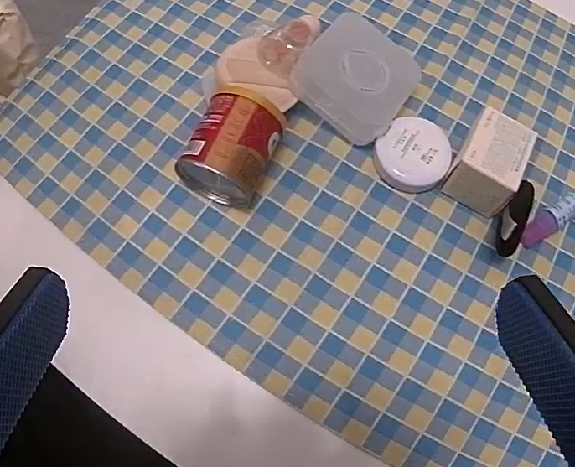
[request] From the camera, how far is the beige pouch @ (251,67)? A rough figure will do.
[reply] 35 centimetres
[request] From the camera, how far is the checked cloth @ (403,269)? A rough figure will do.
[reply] 35 centimetres
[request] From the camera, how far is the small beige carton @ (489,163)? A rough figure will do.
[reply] 32 centimetres
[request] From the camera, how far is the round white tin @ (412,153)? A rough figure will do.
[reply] 36 centimetres
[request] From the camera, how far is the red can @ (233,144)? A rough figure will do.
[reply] 32 centimetres
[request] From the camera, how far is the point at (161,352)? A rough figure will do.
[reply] 33 centimetres
